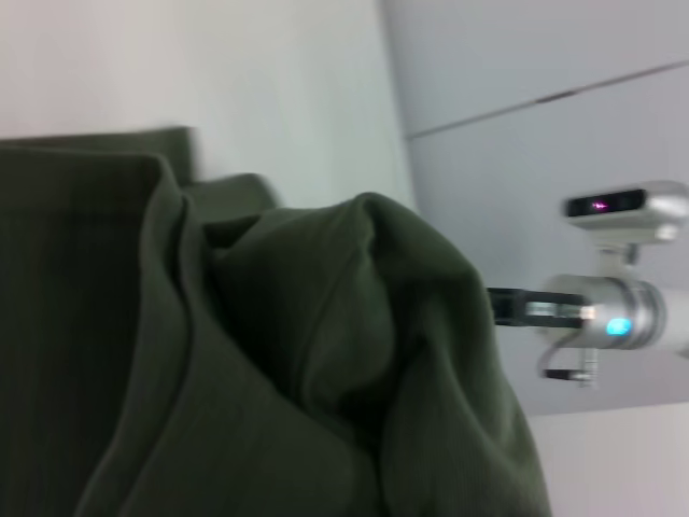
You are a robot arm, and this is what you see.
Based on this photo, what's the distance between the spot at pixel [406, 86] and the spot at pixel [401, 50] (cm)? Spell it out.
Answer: Four centimetres
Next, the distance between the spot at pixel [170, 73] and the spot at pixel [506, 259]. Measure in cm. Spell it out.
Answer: Fifty centimetres
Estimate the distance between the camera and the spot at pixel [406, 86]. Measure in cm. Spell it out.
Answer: Seventy-nine centimetres
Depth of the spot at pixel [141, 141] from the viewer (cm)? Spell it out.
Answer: Thirty-six centimetres
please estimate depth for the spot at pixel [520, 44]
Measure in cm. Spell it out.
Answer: Seventy-four centimetres
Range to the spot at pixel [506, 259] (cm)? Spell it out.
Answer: Seventy-nine centimetres
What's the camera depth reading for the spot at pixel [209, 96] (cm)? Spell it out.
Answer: Forty-three centimetres
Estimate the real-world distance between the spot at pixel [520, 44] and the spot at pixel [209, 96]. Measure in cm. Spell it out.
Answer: Forty-four centimetres
